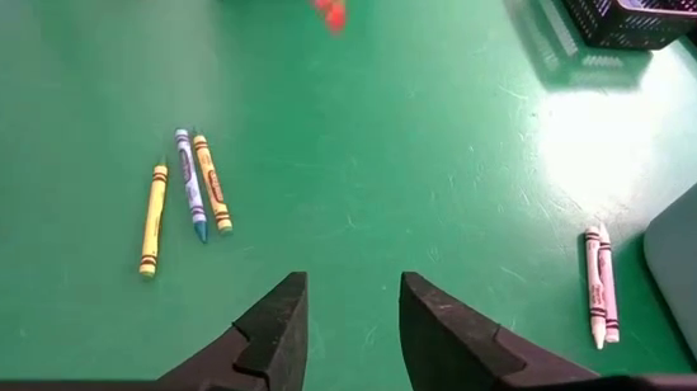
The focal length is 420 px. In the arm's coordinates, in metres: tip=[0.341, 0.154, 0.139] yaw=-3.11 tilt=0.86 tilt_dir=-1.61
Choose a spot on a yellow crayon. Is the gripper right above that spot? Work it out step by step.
Yellow crayon: at (160, 172)
Where the gripper would land: (319, 379)
Error right in the picture ≈ -0.108 m
Error up in the picture ≈ 0.128 m
Picture right, in the arm's axes = (cos(yaw), sin(yaw)) = (cos(-3.11), sin(-3.11)) = (-1.000, -0.032)
Picture up, in the arm's axes = (-sin(yaw), cos(yaw)) = (0.032, -1.000)
Move = error right · picture right + error up · picture up = -0.108 · (-1.000, -0.032) + 0.128 · (0.032, -1.000) = (0.112, -0.125) m
Target = tip + move = (0.341, 0.154) + (0.112, -0.125) = (0.453, 0.029) m
Length of the move = √(0.112² + (-0.125)²) = 0.168 m
Lined up (within 0.02 m)? 0.168 ≥ 0.02, so no
